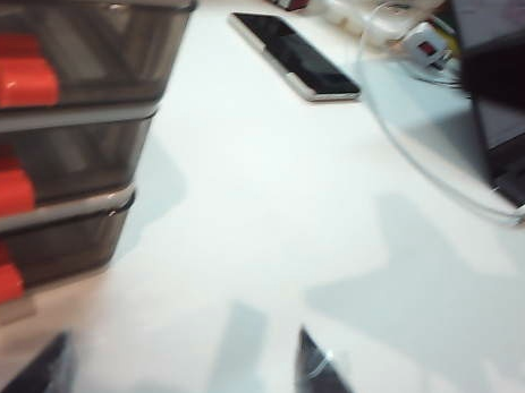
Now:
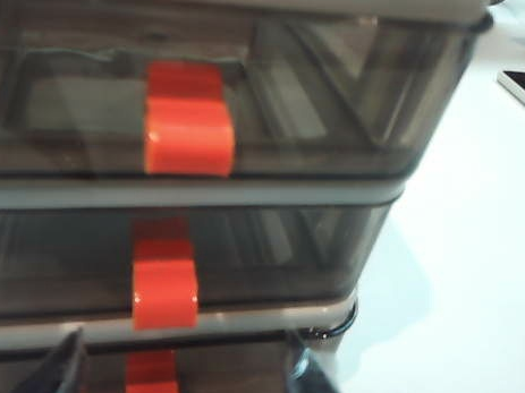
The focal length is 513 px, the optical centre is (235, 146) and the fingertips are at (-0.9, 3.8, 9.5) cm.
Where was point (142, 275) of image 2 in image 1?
out of view
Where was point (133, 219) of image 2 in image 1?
out of view
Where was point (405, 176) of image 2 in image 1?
[159, 98]
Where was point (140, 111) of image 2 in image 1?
out of view
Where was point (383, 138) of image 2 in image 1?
[143, 75]
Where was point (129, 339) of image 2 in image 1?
out of view
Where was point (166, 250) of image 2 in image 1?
[1, 165]
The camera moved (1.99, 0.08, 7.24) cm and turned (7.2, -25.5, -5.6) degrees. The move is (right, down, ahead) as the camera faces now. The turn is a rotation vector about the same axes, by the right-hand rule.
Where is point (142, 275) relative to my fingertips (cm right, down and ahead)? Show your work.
In image 1: out of view, so can't triangulate
Estimated depth ≈ 12.8 cm
Right of the camera = (x − centre x) × depth / focal length = (142 − 235) × 12.8 / 513 = -2.3 cm
Down from the camera = (y − centre y) × depth / focal length = (275 − 146) × 12.8 / 513 = 3.2 cm
Offset = (right, down, depth) − fingertips = (-2.3, 3.2, 12.8) − (-0.9, 3.8, 9.5) = (-1.4, -0.6, 3.3) cm
Is that point where the fingertips would close? no
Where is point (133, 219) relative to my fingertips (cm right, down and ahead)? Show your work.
In image 1: out of view, so can't triangulate
Estimated depth ≈ 13.0 cm
Right of the camera = (x − centre x) × depth / focal length = (133 − 235) × 13.0 / 513 = -2.6 cm
Down from the camera = (y − centre y) × depth / focal length = (219 − 146) × 13.0 / 513 = 1.8 cm
Offset = (right, down, depth) − fingertips = (-2.6, 1.8, 13.0) − (-0.9, 3.8, 9.5) = (-1.7, -2.0, 3.5) cm
Is that point where the fingertips would close? no
